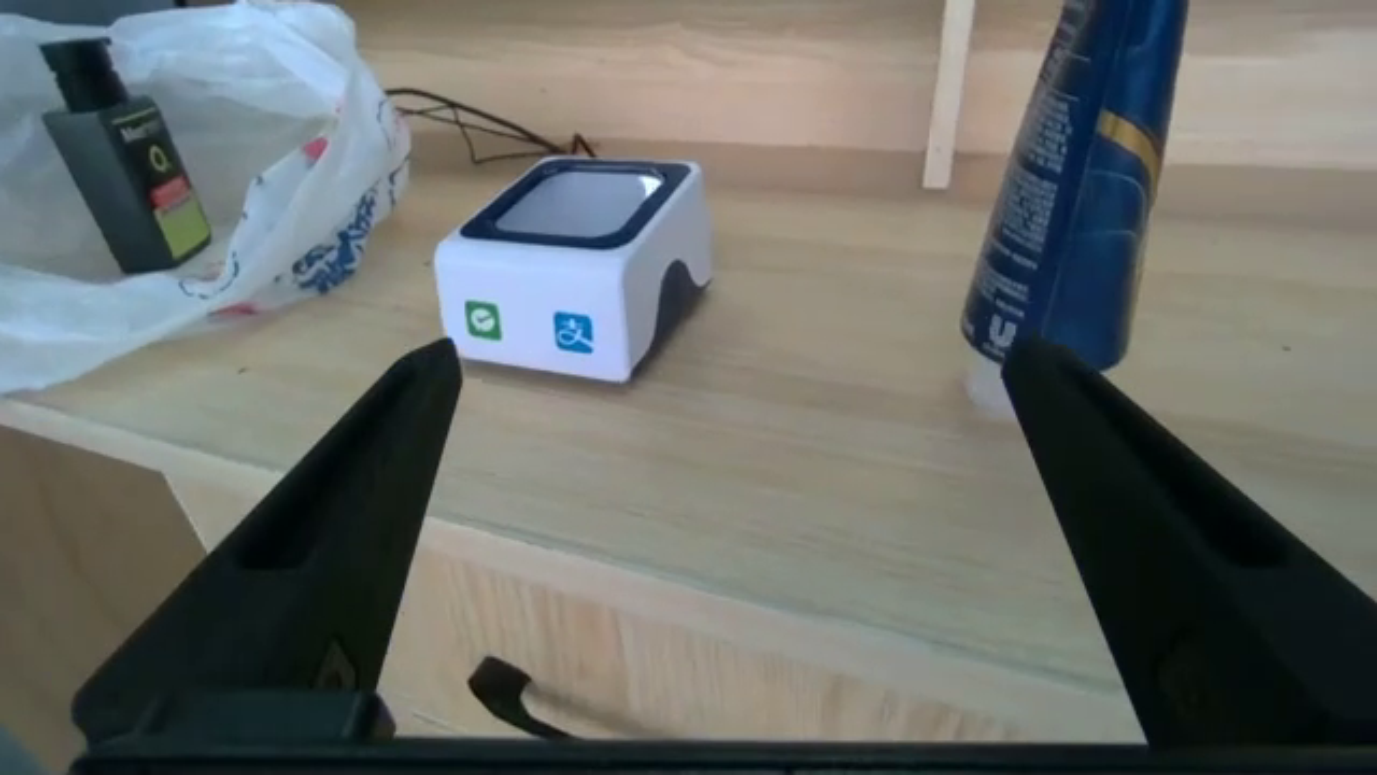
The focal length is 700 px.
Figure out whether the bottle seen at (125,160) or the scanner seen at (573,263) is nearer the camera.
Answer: The scanner
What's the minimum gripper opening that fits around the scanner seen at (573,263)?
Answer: 13.7cm
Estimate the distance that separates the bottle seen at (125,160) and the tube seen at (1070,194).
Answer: 52.2cm
